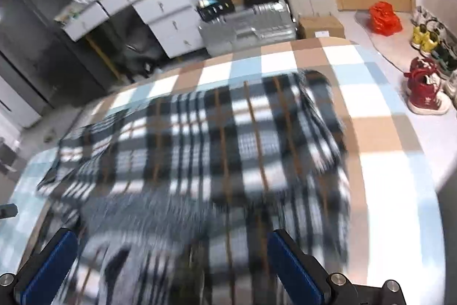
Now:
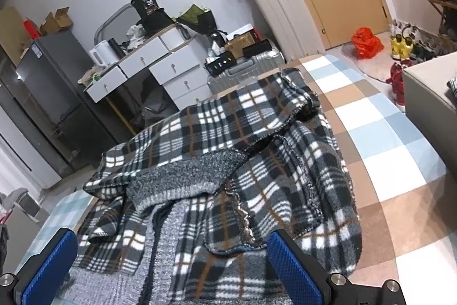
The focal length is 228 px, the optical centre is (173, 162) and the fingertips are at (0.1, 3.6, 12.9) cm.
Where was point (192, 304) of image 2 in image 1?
out of view
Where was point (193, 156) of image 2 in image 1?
[157, 189]
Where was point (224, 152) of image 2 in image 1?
[196, 202]
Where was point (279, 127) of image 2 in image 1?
[281, 189]
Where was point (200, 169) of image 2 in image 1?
[164, 216]
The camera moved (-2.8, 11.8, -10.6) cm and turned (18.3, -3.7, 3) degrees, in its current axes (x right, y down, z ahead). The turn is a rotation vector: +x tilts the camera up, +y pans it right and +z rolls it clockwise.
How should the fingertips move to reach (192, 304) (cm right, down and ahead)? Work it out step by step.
Same point in image 1: out of view, so can't triangulate
Depth by eye ≈ 15.8 cm
Right of the camera ≈ 1.5 cm
Down from the camera ≈ 11.5 cm
Offset = (right, down, depth) - fingertips = (1.5, 11.5, 15.8) - (0.1, 3.6, 12.9) = (1.4, 7.9, 2.9) cm
Between the fingers? no
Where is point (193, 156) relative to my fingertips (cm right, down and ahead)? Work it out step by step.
Same point in image 1: (157, 189)
Lens distortion: small
Corrected for the turn = (157, 189) rotated by (-18.3, 3.7, -3) degrees = (175, 269)
Parallax in y = 269 - 156 = 113 px
Pixels from centre = 269 - 162 = 107 px
Depth = (focal length * move down - pixels from centre * move ahead) / parallax = (228 * 11.8 - 107 * (-10.6)) / 113 = (2690.4 - (-1134.2)) / 113 = 3824.6 / 113 = 33.8 cm
Right of the camera ≈ 3.1 cm
Down from the camera ≈ -0.8 cm
Offset = (right, down, depth) - fingertips = (3.1, -0.8, 33.8) - (0.1, 3.6, 12.9) = (3.0, -4.4, 20.9) cm
Between the fingers? no
